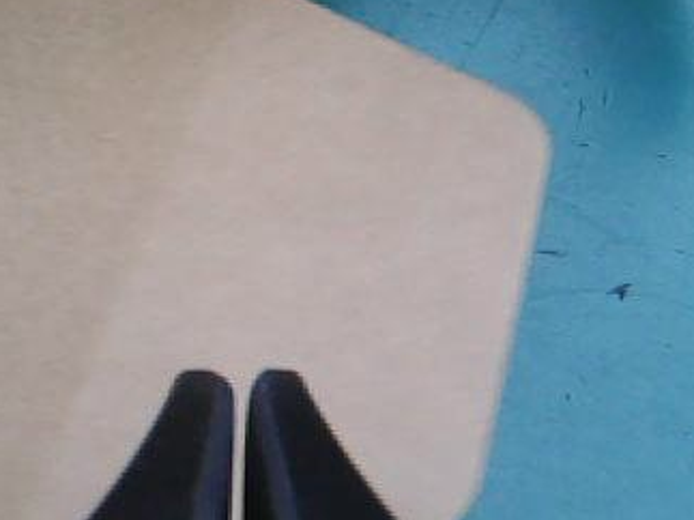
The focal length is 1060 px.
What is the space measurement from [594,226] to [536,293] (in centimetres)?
2.5

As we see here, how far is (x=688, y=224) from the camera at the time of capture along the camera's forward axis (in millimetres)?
287

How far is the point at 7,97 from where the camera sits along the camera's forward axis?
0.297 metres

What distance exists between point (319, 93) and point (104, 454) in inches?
4.56

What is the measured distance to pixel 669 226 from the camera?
0.287 meters

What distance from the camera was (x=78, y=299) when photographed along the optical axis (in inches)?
10.72

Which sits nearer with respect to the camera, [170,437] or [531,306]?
[170,437]

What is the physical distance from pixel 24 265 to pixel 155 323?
0.040m

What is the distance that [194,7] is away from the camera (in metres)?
0.312

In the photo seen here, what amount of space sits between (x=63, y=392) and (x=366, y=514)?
0.186 m

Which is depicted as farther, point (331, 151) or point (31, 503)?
point (331, 151)

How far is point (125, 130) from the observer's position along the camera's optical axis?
0.294m

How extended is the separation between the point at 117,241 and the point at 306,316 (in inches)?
2.15

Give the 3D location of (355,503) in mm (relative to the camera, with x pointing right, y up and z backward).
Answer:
(1, -20, -92)

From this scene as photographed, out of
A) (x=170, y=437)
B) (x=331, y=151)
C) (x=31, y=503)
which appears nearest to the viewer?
(x=170, y=437)

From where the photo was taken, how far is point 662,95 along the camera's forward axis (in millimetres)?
304

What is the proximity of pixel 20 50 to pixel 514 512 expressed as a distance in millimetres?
186

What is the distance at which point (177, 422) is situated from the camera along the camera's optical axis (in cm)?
10.4

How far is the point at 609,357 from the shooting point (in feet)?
0.889

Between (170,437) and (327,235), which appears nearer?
(170,437)

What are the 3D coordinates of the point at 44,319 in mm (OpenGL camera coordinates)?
(-78, -16, -270)

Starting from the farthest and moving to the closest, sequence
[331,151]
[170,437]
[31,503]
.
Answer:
[331,151] → [31,503] → [170,437]

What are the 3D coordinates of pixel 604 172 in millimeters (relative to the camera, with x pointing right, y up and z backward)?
(68, 24, -293)
